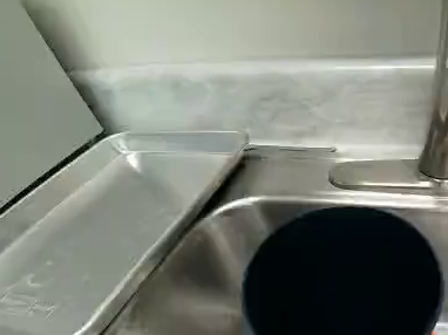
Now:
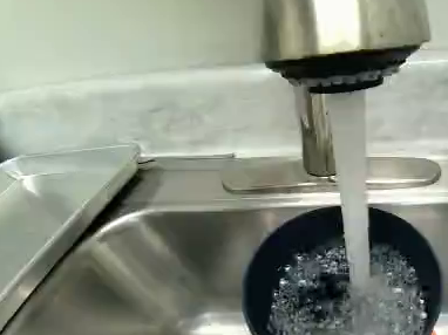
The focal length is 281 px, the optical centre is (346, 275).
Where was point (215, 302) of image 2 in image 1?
hidden
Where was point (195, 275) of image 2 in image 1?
hidden
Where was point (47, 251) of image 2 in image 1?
[173, 229]
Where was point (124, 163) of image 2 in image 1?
[236, 150]
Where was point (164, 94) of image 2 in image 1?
[279, 82]
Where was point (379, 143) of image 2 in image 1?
out of view
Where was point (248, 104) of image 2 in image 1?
[361, 99]
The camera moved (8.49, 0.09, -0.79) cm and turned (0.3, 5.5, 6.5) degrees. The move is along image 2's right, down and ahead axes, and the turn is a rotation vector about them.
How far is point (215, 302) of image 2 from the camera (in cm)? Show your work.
Same point in image 1: hidden, so can't triangulate
Estimated depth ~ 42.2 cm
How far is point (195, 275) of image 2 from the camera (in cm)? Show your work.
Same point in image 1: hidden, so can't triangulate
Estimated depth ~ 38.3 cm
